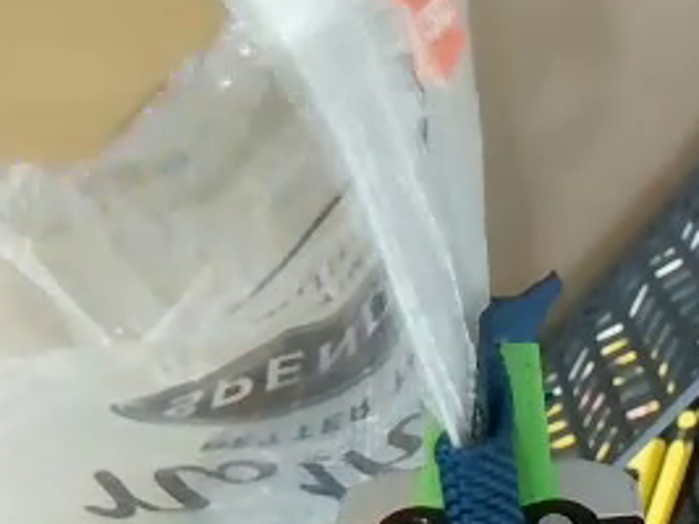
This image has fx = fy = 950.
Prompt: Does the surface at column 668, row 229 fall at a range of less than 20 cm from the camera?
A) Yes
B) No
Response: B

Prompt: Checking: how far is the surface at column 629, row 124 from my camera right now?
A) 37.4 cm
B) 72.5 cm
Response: A

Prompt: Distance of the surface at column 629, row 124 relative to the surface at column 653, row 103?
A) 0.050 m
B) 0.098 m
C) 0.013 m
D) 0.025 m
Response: C

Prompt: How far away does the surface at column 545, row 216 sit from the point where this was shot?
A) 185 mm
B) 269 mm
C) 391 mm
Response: C

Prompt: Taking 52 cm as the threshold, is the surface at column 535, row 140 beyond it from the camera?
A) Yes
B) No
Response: B

